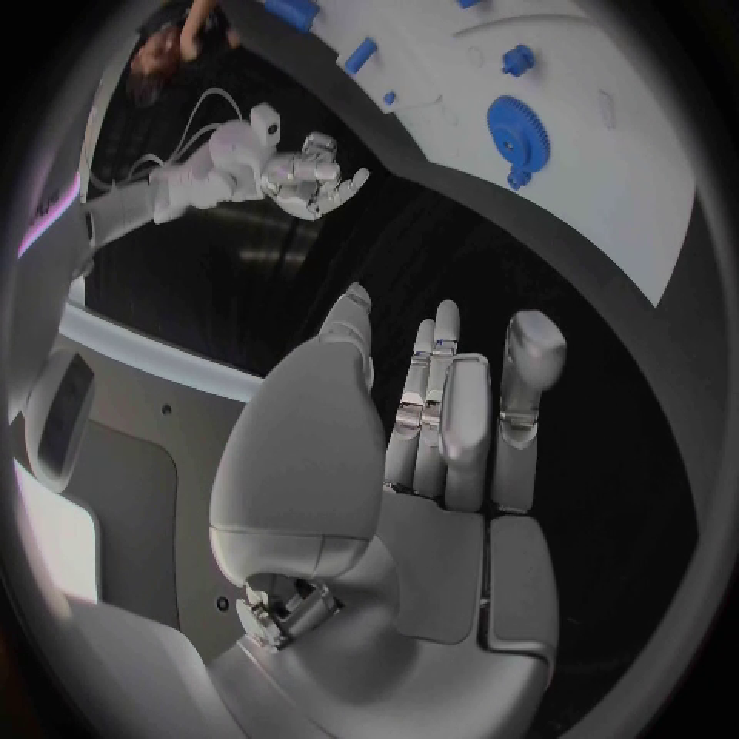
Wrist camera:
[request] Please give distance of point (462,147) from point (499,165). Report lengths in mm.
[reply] 62 millimeters
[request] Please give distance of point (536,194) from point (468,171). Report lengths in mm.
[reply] 135 millimeters
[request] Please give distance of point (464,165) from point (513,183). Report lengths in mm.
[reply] 138 millimeters
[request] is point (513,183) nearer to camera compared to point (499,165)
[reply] yes
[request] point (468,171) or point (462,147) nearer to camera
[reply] point (462,147)
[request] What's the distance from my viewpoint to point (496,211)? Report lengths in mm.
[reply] 260 millimeters
